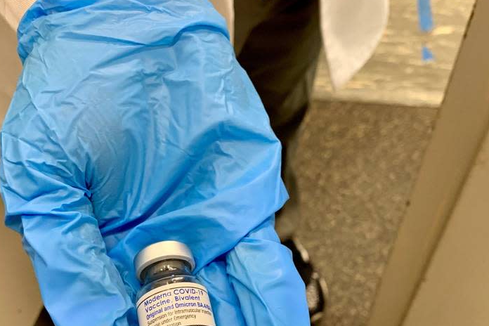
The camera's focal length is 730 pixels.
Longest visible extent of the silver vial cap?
1.9cm.
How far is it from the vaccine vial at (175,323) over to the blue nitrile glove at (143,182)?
Roughly 5.9cm.
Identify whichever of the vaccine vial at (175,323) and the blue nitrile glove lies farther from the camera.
It's the blue nitrile glove.
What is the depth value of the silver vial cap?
That's 23.8cm.
